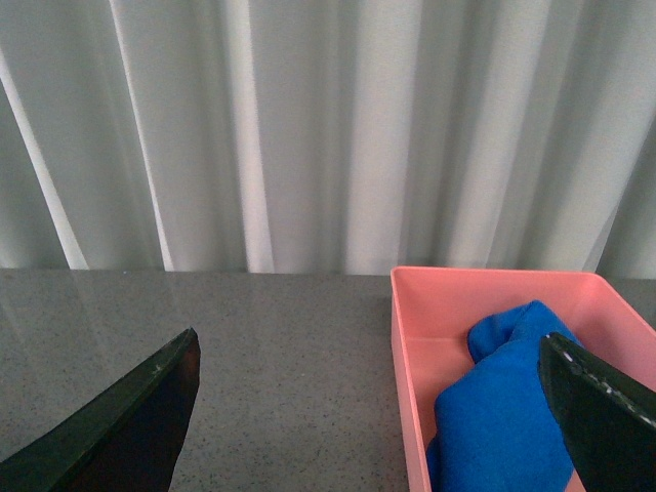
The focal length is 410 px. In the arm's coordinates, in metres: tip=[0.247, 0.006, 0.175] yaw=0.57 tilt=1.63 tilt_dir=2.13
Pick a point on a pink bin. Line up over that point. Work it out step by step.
Pink bin: pixel (405, 359)
Where the gripper would land: below the image
Gap right in the image ≈ 0.057 m
Gap up in the image ≈ 0.200 m
Image right, in the arm's axes = (cos(yaw), sin(yaw)) = (cos(0.57), sin(0.57)) = (0.842, 0.540)
Image up, in the arm's axes = (-sin(yaw), cos(yaw)) = (-0.540, 0.842)
Move = gap right × image right + gap up × image up = 0.057 × (0.842, 0.540) + 0.200 × (-0.540, 0.842) = (-0.060, 0.199) m
Target = tip + move = (0.247, 0.006) + (-0.060, 0.199) = (0.187, 0.205) m
Distance to move = √((-0.060)² + 0.199²) = 0.208 m
Lined up already (within 0.02 m)? 0.208 ≥ 0.02, so no
